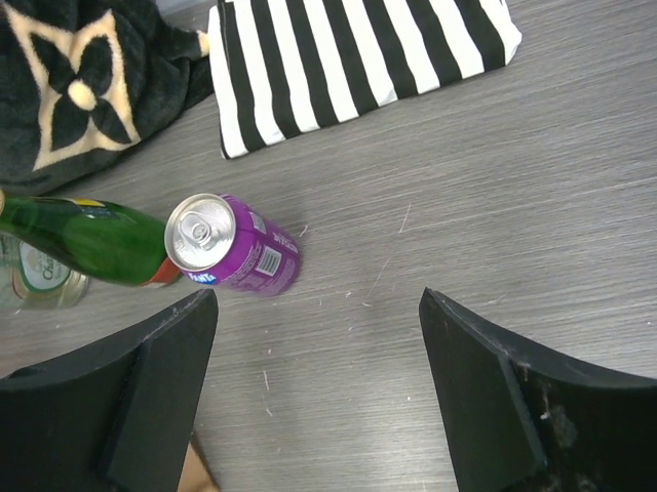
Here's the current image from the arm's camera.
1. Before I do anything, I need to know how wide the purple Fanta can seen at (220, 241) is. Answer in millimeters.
59 millimeters
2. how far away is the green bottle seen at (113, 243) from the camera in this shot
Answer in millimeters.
312 millimeters
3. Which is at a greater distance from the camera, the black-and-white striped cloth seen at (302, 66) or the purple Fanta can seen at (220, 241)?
The black-and-white striped cloth
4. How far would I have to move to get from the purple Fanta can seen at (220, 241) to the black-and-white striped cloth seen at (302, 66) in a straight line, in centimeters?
23.0 centimeters
